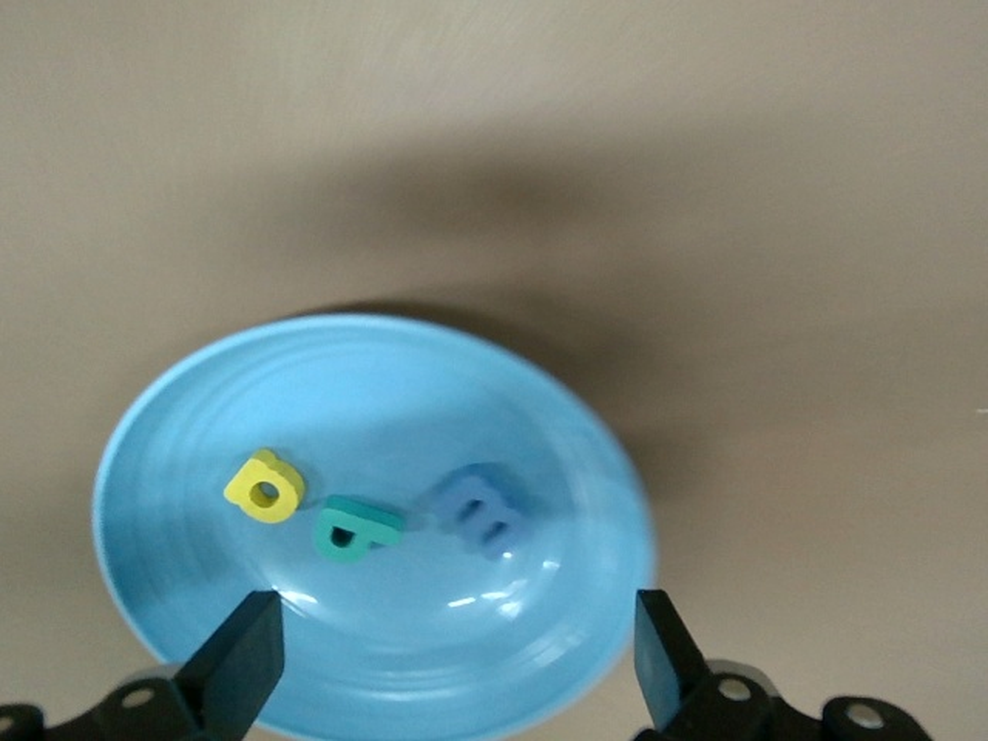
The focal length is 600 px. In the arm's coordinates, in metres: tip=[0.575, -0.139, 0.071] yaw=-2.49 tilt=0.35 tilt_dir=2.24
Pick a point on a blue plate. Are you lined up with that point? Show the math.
Blue plate: pixel (186, 616)
Spot straight below the gripper: (468, 473)
Gap right in the image ≈ -0.115 m
Gap up in the image ≈ -0.059 m
Image right, in the arm's axes = (cos(yaw), sin(yaw)) = (cos(-2.49), sin(-2.49)) = (-0.795, -0.606)
Image up, in the arm's axes = (-sin(yaw), cos(yaw)) = (0.606, -0.795)
Move = gap right × image right + gap up × image up = -0.115 × (-0.795, -0.606) + (-0.059) × (0.606, -0.795) = (0.056, 0.117) m
Target = tip + move = (0.575, -0.139) + (0.056, 0.117) = (0.631, -0.022) m
Length of the move = √(0.056² + 0.117²) = 0.130 m
Lined up (within 0.02 m)? 0.130 ≥ 0.02, so no
